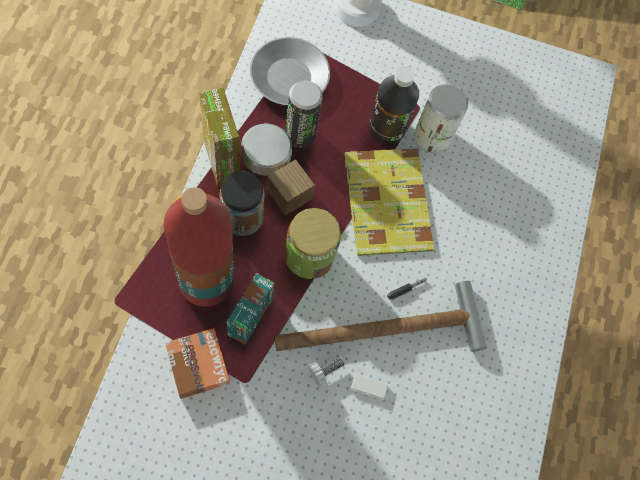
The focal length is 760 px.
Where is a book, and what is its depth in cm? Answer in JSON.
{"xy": [388, 202], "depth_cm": 128.0}
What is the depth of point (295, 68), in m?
1.367
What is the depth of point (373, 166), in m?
1.302
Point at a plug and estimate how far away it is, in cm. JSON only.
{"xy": [404, 289], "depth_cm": 122.3}
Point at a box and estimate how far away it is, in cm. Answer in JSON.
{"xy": [197, 363], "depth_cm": 113.2}
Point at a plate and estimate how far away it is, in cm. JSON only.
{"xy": [287, 67], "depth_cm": 136.6}
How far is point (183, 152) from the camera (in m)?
2.131
